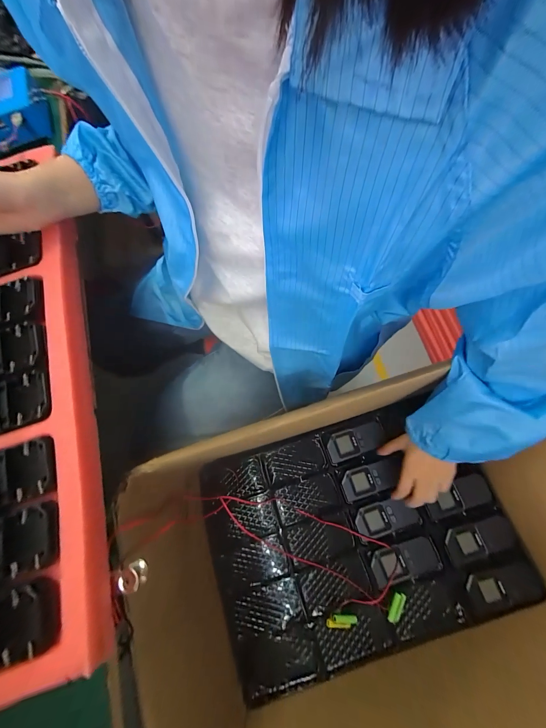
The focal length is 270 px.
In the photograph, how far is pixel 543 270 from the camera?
0.142 metres

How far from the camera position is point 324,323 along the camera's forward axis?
0.899 feet

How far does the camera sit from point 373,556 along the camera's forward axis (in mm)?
493

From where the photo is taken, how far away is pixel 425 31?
10.0 cm

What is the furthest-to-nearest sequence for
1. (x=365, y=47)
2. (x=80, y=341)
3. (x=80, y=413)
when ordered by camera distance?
(x=80, y=341) > (x=80, y=413) > (x=365, y=47)

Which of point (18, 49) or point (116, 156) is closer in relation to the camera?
point (116, 156)

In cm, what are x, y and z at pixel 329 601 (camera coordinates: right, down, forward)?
(10.1, 42.4, 48.6)

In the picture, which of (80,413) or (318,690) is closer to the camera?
(80,413)

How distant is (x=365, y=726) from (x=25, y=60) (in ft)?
3.602

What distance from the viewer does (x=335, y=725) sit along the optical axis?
1.194ft

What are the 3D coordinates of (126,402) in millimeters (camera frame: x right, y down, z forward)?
(-314, 83, 582)

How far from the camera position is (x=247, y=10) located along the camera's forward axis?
0.117 metres

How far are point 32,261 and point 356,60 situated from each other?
15.05 inches

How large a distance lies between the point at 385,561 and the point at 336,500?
124 millimetres

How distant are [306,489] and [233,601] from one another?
0.237 meters

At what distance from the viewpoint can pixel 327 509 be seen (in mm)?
526

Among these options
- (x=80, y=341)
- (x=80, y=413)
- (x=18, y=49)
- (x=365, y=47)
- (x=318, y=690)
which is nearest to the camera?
(x=365, y=47)

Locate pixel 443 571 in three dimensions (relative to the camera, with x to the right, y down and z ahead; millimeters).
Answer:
(292, 355, 466)

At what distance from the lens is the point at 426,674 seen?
0.377 m

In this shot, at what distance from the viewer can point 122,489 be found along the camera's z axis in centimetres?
32.8

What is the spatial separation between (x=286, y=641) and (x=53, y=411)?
1.748ft

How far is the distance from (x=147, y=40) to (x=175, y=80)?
2.1 cm

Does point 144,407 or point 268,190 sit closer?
point 268,190
